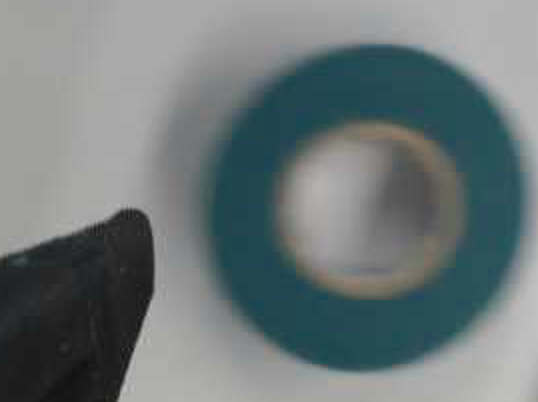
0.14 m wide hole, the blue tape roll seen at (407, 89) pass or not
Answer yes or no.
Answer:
Yes
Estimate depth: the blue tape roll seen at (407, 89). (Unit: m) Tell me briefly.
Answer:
The camera is separated from the blue tape roll seen at (407, 89) by 0.273 m.
